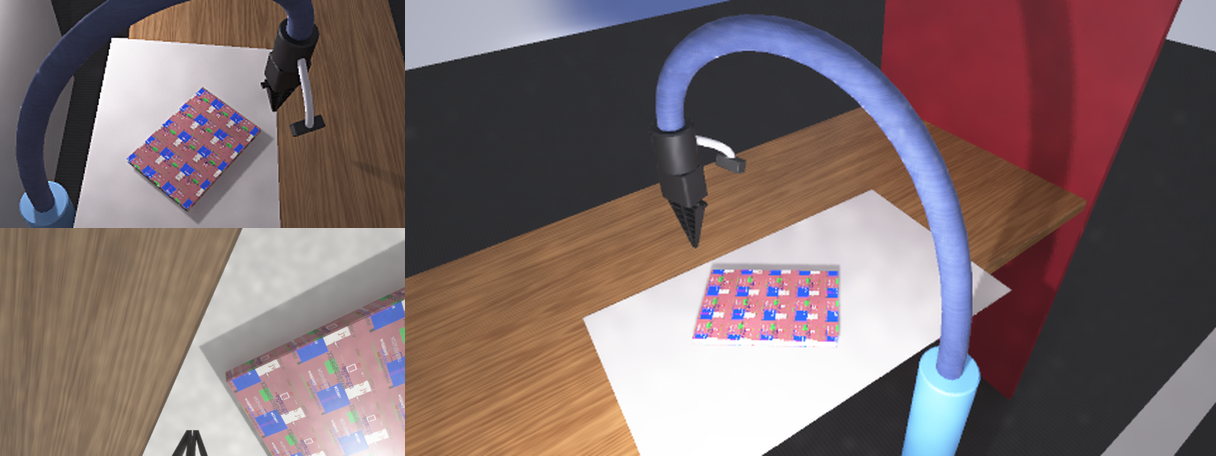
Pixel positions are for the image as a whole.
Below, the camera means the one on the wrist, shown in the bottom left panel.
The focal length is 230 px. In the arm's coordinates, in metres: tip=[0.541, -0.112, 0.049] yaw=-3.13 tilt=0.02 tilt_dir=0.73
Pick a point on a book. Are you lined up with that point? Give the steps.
Book: at (332, 386)
Where the gripper would land: (199, 378)
Offset right in the picture: about 0.107 m
Offset up in the picture: about 0.003 m
Picture right, in the arm's axes = (cos(yaw), sin(yaw)) = (cos(-3.13), sin(-3.13)) = (-1.000, -0.012)
Picture up, in the arm's axes = (-sin(yaw), cos(yaw)) = (0.012, -1.000)
Move = offset right * picture right + offset up * picture up = 0.107 * (-1.000, -0.012) + 0.003 * (0.012, -1.000) = (-0.107, -0.004) m
Goal = tip + move = (0.541, -0.112) + (-0.107, -0.004) = (0.434, -0.116) m
Length of the move = sqrt((-0.107)^2 + (-0.004)^2) = 0.107 m
Lined up (within 0.02 m)? 0.107 >= 0.02, so no
